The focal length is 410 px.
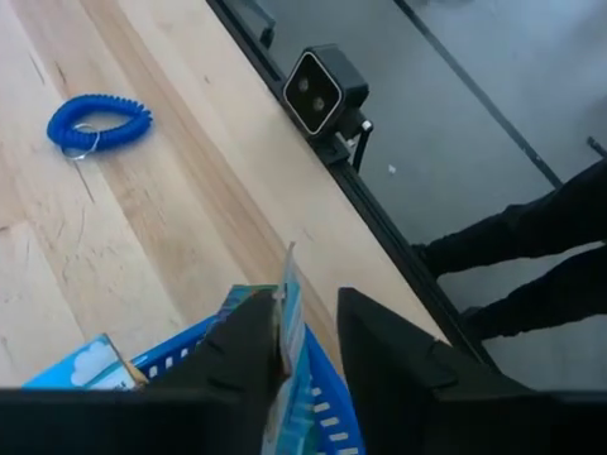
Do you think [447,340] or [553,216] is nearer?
[447,340]

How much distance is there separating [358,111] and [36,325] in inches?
8.66

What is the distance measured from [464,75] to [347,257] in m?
1.823

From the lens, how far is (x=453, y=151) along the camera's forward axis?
5.135 ft

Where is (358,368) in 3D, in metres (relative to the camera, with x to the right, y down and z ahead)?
(0.012, 0.031, 0.090)

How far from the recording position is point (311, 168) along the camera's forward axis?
28.6 cm

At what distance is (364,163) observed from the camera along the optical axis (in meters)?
1.380

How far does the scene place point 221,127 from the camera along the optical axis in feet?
0.908

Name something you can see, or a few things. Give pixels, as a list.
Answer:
- blue tray [173,344]
- flat packet [287,315]

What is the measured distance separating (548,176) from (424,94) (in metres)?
0.599

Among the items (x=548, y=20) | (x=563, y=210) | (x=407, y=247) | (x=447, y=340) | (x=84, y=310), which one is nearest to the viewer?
(x=84, y=310)

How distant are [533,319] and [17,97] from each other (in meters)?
1.214

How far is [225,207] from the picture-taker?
9.81 inches

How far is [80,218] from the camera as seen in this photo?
0.213m

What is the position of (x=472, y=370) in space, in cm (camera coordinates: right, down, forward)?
(2.6, 2.3, 6.6)

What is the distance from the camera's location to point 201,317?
21.0 cm

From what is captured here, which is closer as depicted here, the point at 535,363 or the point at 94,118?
the point at 94,118

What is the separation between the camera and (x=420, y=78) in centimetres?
169.3
